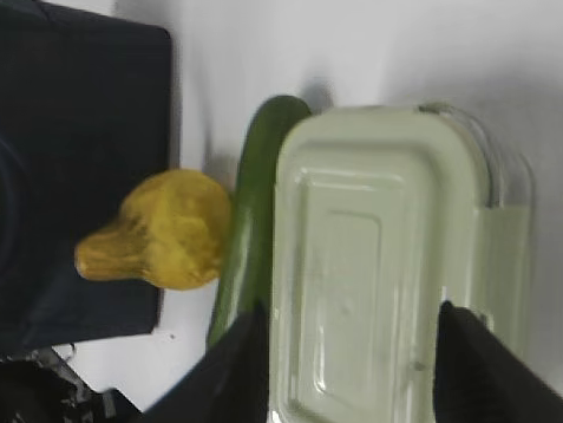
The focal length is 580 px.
Q1. teleop check: sideways distance from claw to the lunch box at (388, 320) (meters)?
A1. right: 0.013

Q2. how far ahead along the gripper direction is the lunch box at (388, 320)
In meters, please. Just the number.
A2. 0.058

